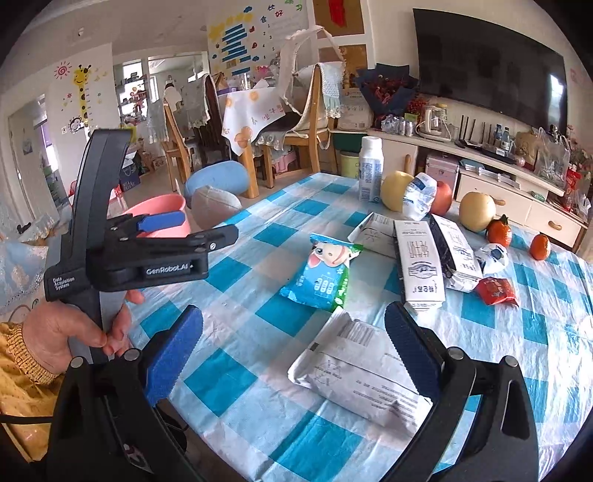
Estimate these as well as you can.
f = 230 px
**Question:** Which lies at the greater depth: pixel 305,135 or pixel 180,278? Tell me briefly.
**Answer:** Pixel 305,135, by depth.

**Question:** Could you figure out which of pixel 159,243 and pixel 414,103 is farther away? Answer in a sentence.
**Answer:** I'd go with pixel 414,103.

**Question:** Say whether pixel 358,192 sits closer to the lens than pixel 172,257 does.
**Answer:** No

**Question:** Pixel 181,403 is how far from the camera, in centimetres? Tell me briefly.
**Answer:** Somewhere near 15.6 cm.

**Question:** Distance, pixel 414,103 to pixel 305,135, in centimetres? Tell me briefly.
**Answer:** Best guess: 80.9 cm.

